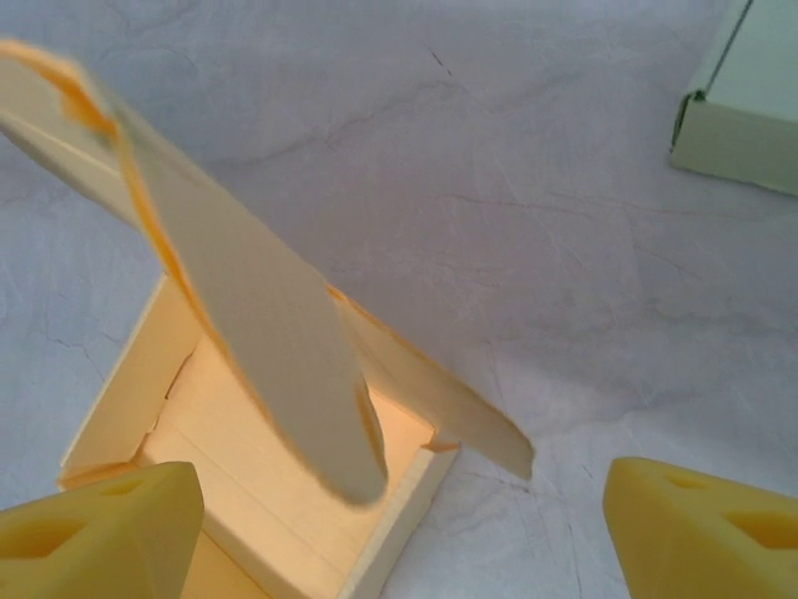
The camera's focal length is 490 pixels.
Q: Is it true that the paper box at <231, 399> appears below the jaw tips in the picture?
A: No.
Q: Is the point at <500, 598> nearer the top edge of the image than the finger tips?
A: No.
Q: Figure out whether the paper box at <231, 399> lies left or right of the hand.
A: Left.
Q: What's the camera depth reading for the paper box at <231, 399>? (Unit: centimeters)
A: 24.0 cm.
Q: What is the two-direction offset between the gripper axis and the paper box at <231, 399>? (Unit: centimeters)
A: Left by 8.2 cm; down by 7.7 cm.
